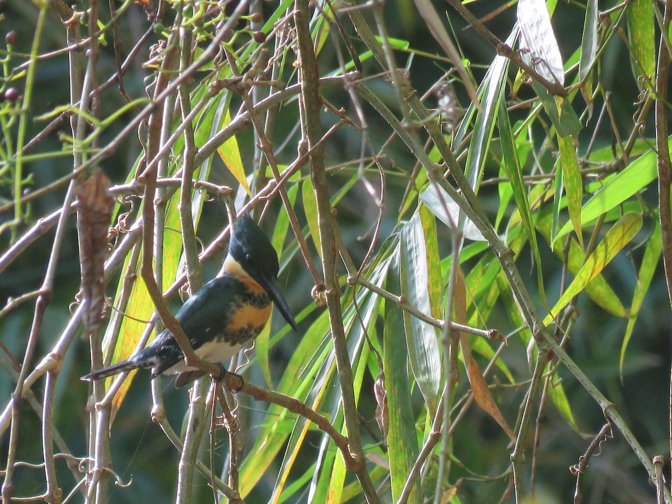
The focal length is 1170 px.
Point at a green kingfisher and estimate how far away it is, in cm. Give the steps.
Location: (218, 311)
Edges: (83, 379), (276, 255)
Size in the image = sqrt((276 - 83)**2 + (379 - 255)**2) = 229 px
True size ~ 17.6 cm
Depth = focal length * true size / size in the image = 1170 * 17.6 / 229 = 89.9 cm
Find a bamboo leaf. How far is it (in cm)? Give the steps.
Location: (419, 300)
Edges: (414, 214), (430, 410)
Size in the image = sqrt((430 - 414)**2 + (410 - 214)**2) = 197 px
True size ~ 12.7 cm
Depth = focal length * true size / size in the image = 1170 * 12.7 / 197 = 75.4 cm
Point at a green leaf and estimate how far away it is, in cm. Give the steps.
Location: (518, 189)
Edges: (500, 105), (545, 302)
Size in the image = sqrt((545 - 500)**2 + (302 - 105)**2) = 202 px
True size ~ 12.8 cm
Depth = focal length * true size / size in the image = 1170 * 12.8 / 202 = 74.1 cm
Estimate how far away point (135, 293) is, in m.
0.858
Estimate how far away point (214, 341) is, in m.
0.901
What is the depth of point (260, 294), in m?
0.925
